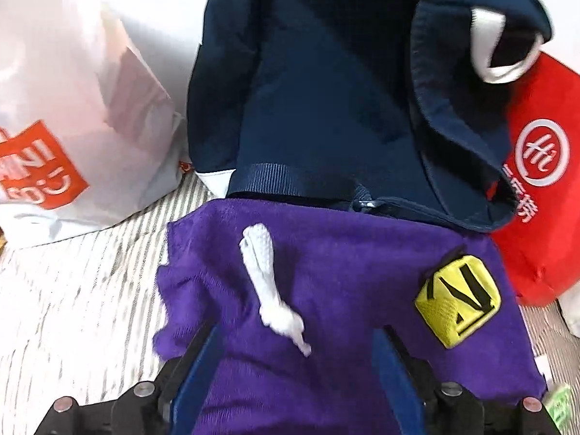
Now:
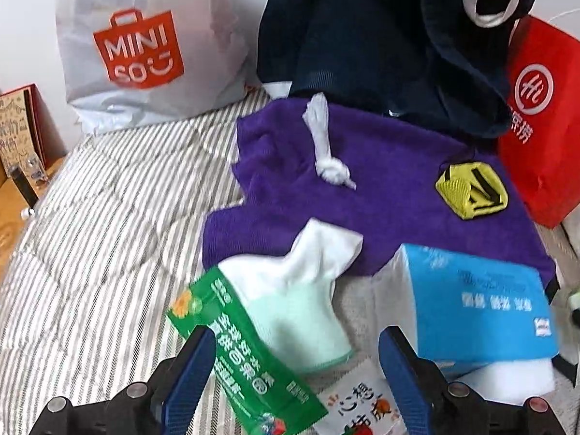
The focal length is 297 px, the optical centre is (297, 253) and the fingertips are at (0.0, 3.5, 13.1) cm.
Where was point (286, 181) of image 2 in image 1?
[228, 335]
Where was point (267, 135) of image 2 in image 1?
[194, 281]
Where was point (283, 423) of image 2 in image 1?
out of view
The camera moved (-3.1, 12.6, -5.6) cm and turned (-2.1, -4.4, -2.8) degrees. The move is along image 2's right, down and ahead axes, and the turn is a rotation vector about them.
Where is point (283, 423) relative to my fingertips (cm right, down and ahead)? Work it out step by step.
Same point in image 1: out of view, so can't triangulate
Estimated depth ≈ 15.9 cm
Right of the camera ≈ -0.9 cm
Down from the camera ≈ 10.3 cm
From the fingertips = (right, down, depth) − fingertips = (-0.9, 10.3, 15.9) − (0.0, 3.5, 13.1) = (-0.9, 6.8, 2.8) cm
Between the fingers? no
